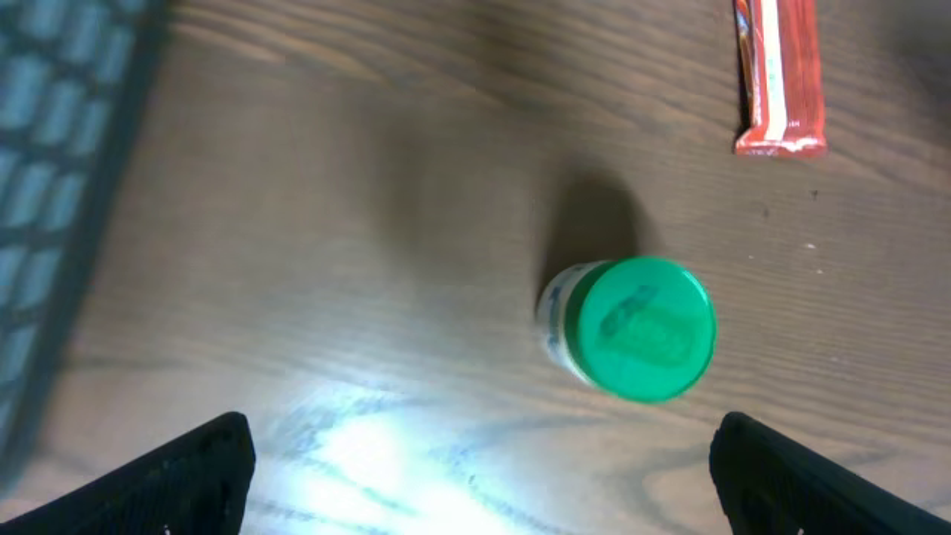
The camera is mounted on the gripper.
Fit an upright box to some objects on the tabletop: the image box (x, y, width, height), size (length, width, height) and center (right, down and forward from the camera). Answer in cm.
1. green lid container: [536, 257, 180, 146], [6.8, 6.2, 8.5], [7.0, 2.8, 25.5] cm

